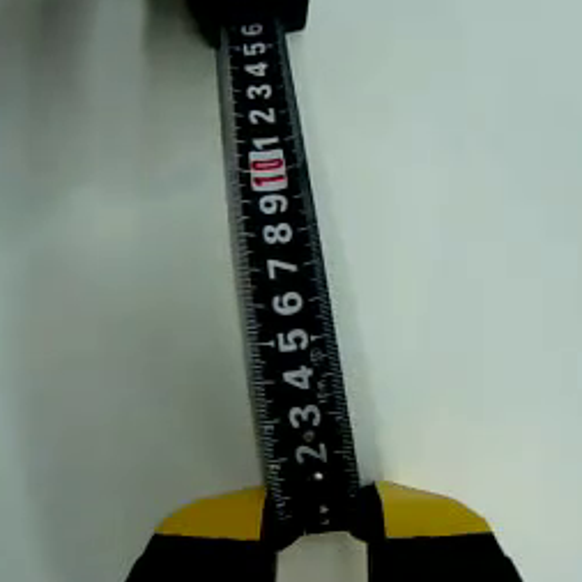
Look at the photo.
the black plastic tape measure at column 297, row 389 aperture needed - 2.3 cm
